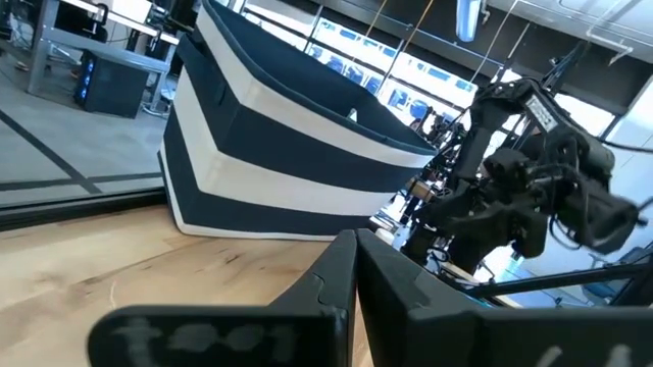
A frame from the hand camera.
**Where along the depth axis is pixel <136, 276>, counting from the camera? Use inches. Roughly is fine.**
14

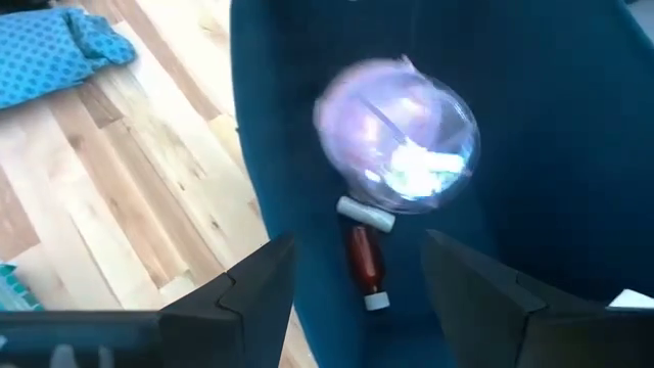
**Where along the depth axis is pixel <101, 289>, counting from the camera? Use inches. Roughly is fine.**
16

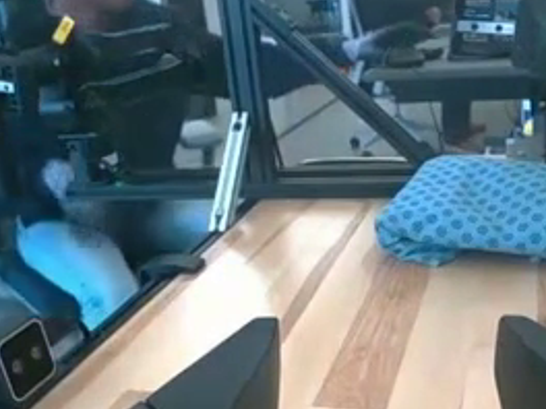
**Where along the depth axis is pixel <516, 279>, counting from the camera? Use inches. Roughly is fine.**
21

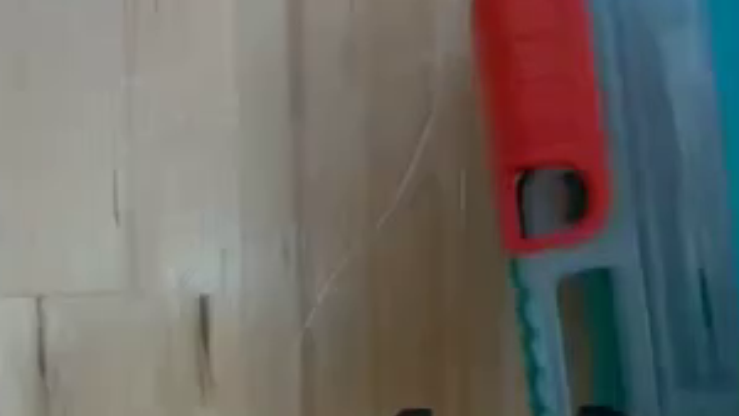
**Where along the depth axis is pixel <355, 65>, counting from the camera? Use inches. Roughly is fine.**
5

